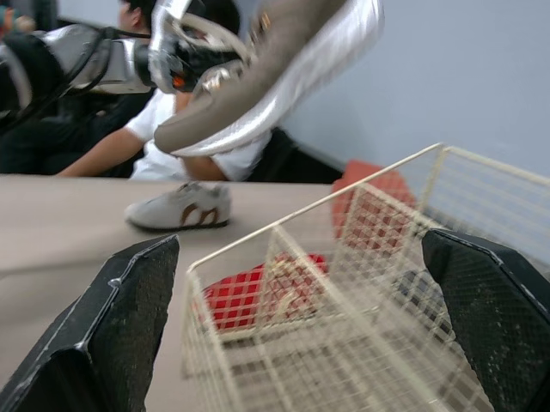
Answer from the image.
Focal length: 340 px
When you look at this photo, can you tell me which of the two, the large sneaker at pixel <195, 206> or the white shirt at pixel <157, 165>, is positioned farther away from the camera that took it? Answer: My answer is the white shirt.
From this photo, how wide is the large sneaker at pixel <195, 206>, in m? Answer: Just about 0.058 metres.
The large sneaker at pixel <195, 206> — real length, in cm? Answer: Estimated 15.3 centimetres.
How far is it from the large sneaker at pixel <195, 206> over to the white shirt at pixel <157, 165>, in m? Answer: Straight line: 0.519 metres.
